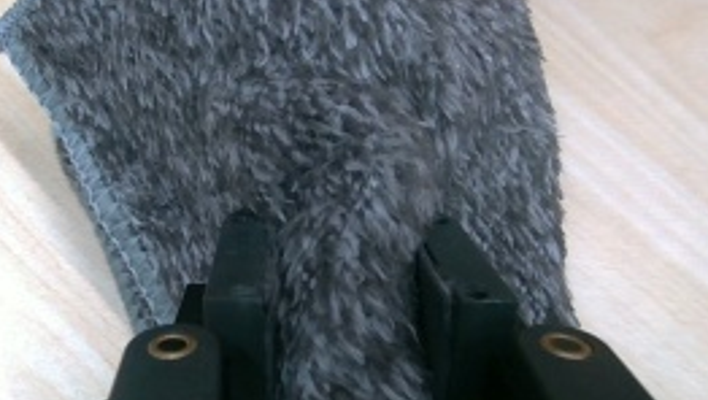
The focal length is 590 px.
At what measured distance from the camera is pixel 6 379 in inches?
4.51

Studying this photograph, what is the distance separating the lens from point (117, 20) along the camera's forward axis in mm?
113

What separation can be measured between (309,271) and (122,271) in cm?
4.1

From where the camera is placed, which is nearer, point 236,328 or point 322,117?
point 236,328

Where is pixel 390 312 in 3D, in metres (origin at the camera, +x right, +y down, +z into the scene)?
(0.005, 0.017, 0.088)

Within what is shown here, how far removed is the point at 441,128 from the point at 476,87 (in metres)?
0.02

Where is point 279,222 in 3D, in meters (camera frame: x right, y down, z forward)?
(-0.012, 0.004, 0.096)

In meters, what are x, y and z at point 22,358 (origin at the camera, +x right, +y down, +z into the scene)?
(-0.071, 0.034, 0.117)

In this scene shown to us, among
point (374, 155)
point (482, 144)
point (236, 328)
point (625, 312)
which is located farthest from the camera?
point (625, 312)

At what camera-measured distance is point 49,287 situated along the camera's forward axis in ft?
0.40

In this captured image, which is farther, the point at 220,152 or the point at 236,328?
the point at 220,152

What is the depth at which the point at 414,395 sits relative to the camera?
8.4 centimetres

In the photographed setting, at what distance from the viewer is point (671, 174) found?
0.16 meters

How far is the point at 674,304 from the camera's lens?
149mm

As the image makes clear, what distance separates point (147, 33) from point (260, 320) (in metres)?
0.07

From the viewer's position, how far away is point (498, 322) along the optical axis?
78 mm

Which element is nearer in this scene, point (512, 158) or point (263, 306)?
point (263, 306)

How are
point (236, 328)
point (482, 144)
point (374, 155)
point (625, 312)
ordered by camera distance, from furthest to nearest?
point (625, 312)
point (482, 144)
point (374, 155)
point (236, 328)

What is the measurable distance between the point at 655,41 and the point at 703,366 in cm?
8.9

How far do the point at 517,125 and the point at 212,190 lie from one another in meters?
0.07

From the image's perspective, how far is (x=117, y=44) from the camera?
0.11 meters

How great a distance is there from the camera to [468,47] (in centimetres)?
12.7
